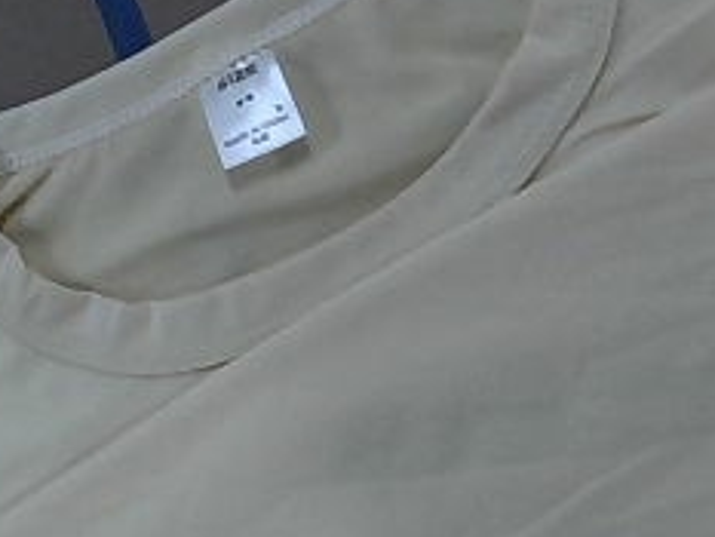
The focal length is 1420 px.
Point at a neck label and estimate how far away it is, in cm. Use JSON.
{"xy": [259, 112], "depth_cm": 33.1}
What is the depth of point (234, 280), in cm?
33.5
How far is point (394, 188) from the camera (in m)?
0.319
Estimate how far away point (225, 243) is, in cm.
33.6
